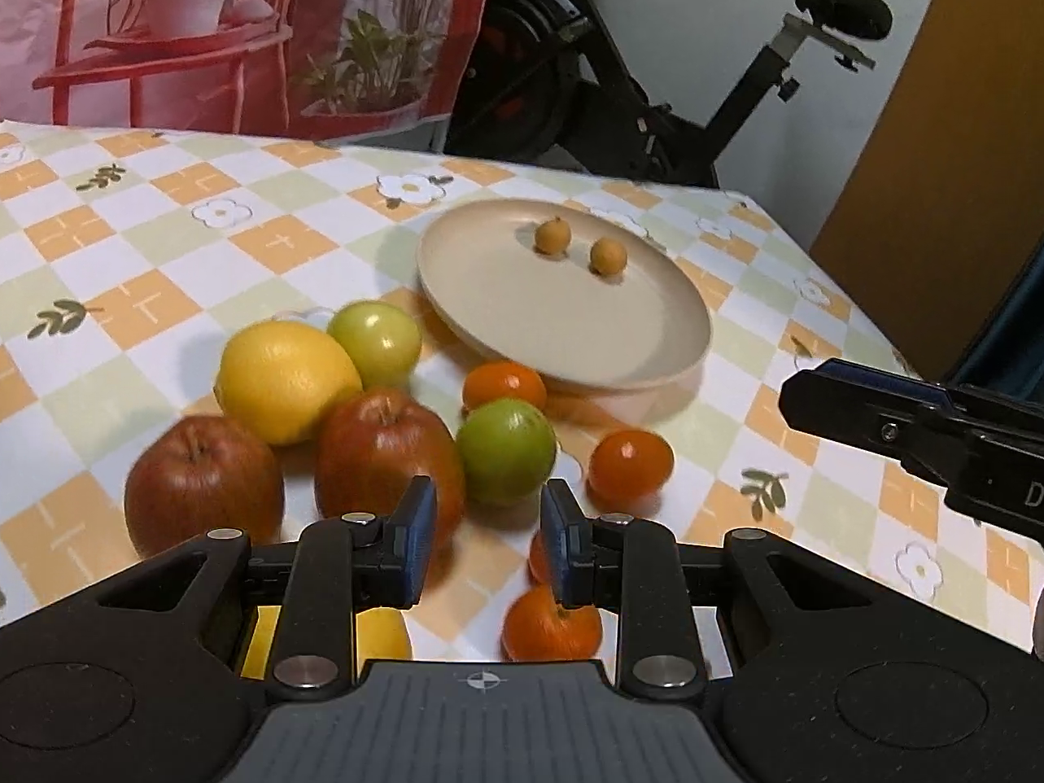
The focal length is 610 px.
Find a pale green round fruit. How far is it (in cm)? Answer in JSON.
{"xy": [504, 439], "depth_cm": 24.6}
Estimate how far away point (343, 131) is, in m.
1.154
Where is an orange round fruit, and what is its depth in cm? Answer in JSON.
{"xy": [539, 630], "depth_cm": 19.5}
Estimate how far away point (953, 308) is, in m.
0.716
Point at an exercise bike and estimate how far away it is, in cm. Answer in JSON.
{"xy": [526, 97], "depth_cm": 135.6}
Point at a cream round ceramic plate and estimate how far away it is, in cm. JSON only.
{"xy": [639, 329], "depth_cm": 39.5}
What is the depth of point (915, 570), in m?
0.286
